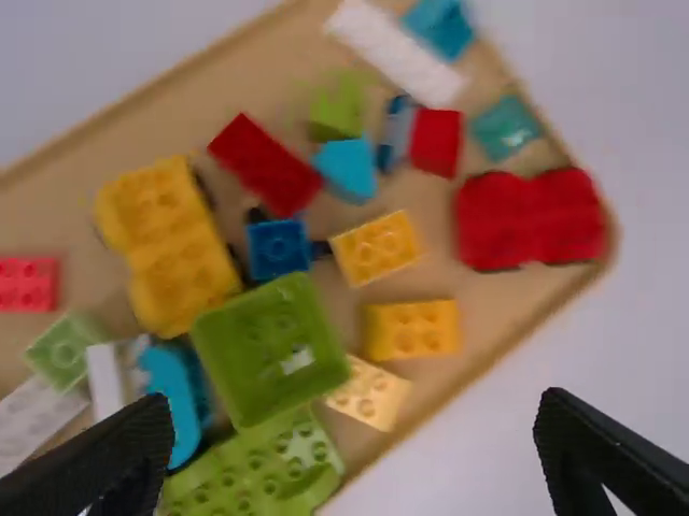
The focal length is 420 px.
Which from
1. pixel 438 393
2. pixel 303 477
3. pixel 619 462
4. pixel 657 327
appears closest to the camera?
pixel 619 462

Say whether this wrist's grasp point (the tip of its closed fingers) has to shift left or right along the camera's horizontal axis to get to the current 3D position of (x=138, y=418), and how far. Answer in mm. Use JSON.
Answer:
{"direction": "left", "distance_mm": 42}

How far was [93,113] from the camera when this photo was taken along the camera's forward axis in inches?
10.70

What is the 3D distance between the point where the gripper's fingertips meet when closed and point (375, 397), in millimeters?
160

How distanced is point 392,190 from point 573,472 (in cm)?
22.2

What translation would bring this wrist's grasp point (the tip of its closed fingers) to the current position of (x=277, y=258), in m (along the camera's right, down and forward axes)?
(-0.045, -0.037, 0.148)

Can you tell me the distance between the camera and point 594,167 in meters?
0.31

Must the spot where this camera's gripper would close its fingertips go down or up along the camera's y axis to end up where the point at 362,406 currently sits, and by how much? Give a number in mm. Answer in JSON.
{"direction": "down", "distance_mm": 51}

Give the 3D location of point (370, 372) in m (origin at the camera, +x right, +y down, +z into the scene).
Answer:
(0.010, 0.066, 0.250)

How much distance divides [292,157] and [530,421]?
9.19 inches

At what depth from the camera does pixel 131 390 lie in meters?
0.22

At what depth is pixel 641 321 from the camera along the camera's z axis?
30.0cm

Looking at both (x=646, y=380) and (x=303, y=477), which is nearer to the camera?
(x=303, y=477)

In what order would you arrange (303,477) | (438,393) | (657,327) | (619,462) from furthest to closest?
(657,327) > (438,393) > (303,477) > (619,462)

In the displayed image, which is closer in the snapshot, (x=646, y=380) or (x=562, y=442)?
(x=562, y=442)

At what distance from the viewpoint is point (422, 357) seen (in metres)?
0.27

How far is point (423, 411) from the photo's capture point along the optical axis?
268 mm

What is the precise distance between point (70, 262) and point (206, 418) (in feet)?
0.42

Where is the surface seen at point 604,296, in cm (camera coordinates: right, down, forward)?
(18.0, 2.4, 29.9)

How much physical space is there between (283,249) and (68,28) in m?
0.21

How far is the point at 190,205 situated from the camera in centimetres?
24.5

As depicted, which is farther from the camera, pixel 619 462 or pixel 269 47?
pixel 269 47

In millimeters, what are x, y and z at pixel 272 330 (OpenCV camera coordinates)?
(-44, 38, 231)

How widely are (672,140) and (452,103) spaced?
0.18m

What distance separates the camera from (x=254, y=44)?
0.29m

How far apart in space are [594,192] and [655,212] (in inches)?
3.20

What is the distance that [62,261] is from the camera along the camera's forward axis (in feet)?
0.84
